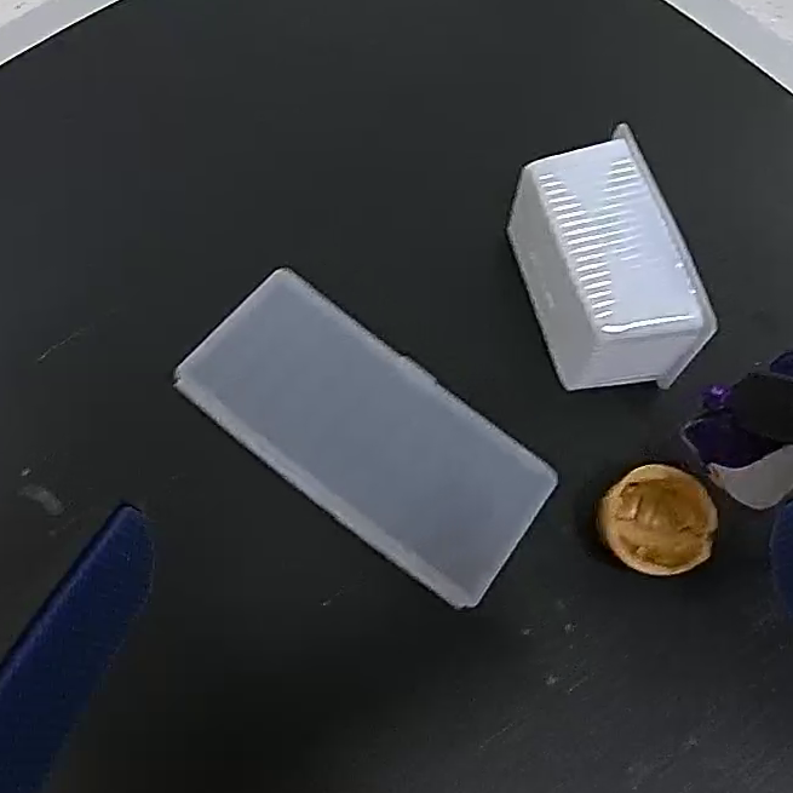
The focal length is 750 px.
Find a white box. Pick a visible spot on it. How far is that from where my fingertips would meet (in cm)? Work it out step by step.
Where the fingertips would meet: pixel (451, 489), depth ≈ 13.1 cm
White box: pixel (614, 283), depth ≈ 21.3 cm
Forward = object depth − fingertip depth = 21.3 − 13.1 = 8.2 cm
Right of the fingertips ≈ 4.7 cm
Down from the fingertips ≈ -3.8 cm
Straight-line distance = √(forward² + right² + down²) = √(8.2² + 4.7² + (-3.8)²) = 10.2 cm
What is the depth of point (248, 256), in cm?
23.6
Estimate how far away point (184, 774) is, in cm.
15.1
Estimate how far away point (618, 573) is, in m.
0.21
